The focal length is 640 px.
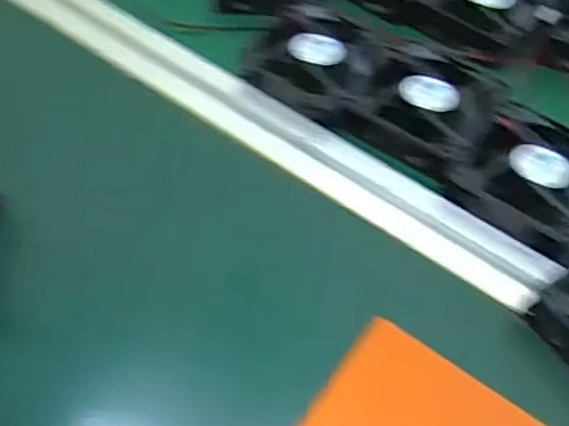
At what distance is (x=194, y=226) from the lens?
0.566 meters

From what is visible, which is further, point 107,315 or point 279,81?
point 107,315

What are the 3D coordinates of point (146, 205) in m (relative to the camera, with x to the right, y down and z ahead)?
(-0.120, -0.007, 0.548)

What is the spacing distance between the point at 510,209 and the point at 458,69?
0.351 feet

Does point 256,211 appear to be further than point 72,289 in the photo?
Yes

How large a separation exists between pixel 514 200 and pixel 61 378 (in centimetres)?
36.9

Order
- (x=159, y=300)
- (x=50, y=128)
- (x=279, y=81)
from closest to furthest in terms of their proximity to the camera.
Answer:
(x=279, y=81), (x=50, y=128), (x=159, y=300)

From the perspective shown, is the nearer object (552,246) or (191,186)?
(552,246)

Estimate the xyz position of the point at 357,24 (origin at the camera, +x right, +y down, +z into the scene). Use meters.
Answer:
(0.051, -0.134, 0.460)

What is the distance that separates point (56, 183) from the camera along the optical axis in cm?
50.3

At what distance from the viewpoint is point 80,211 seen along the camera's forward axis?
20.43 inches

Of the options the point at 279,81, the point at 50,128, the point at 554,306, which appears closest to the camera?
the point at 554,306

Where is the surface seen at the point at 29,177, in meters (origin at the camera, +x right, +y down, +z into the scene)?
(-0.201, -0.028, 0.491)

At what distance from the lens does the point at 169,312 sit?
0.560 meters

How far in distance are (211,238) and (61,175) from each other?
0.142m

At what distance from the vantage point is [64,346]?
1.696ft

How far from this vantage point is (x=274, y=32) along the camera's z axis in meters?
0.437

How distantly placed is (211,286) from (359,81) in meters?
0.238

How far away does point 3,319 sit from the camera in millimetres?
483

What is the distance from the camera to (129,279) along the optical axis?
1.800ft

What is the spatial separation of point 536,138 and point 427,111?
0.066 m

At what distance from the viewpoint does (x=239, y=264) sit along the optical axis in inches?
22.86

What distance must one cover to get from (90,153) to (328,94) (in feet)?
0.697
